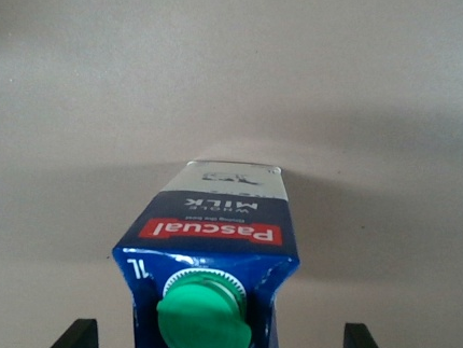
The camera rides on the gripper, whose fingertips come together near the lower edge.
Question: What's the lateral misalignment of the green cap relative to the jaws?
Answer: left 5 mm

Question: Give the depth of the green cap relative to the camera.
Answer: 146 mm

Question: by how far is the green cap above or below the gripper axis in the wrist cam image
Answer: up 21 mm

